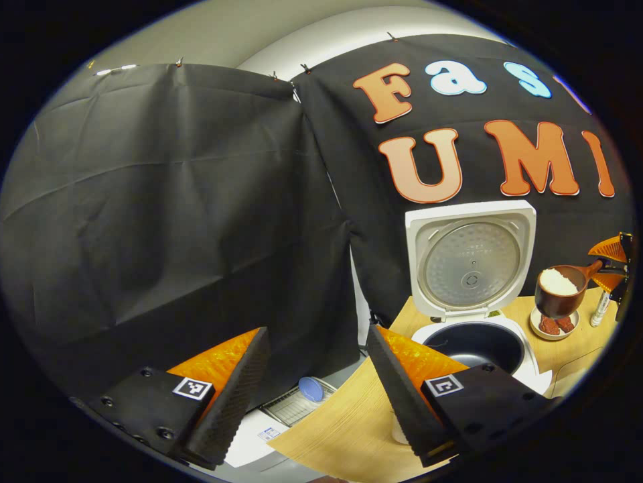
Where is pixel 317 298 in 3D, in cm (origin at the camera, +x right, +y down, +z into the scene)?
(-1.5, 29.1, 92.7)

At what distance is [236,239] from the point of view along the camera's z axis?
62.9 centimetres

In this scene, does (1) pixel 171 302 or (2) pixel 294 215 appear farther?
(2) pixel 294 215

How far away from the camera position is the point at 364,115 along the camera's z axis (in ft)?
2.796

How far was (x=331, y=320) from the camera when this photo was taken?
1.025 meters

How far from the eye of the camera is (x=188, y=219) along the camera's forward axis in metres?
0.519

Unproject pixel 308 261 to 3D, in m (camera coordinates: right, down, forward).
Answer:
(-0.054, 0.097, 0.892)

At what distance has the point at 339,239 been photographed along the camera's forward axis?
105.4 cm

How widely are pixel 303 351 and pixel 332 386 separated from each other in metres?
0.480

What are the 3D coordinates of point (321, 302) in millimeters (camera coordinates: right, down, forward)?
(0, 315, 945)

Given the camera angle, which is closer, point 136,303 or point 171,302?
point 136,303

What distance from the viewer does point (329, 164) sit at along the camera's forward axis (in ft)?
3.386

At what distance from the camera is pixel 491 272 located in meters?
0.304

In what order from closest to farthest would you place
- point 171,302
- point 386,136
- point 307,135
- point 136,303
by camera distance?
point 136,303
point 171,302
point 386,136
point 307,135

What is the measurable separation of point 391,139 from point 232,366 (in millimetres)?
991

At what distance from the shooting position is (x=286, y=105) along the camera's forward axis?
0.939 meters

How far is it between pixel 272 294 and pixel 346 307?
535 millimetres

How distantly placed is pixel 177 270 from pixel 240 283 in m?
0.206

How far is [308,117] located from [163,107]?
0.777 meters

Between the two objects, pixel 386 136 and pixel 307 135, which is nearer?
pixel 386 136

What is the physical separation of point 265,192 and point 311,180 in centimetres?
29.8

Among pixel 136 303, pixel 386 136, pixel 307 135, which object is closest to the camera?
pixel 136 303

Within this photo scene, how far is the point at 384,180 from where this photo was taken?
2.995 ft
